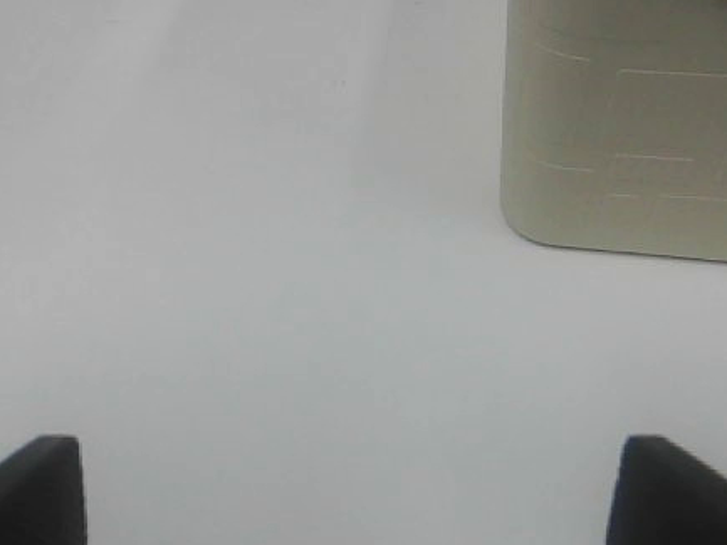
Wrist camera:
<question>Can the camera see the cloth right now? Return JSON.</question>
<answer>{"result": false}</answer>
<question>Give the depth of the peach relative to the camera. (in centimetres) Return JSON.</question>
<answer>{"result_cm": null}</answer>
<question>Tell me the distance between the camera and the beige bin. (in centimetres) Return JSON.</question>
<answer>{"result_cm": 37.4}</answer>
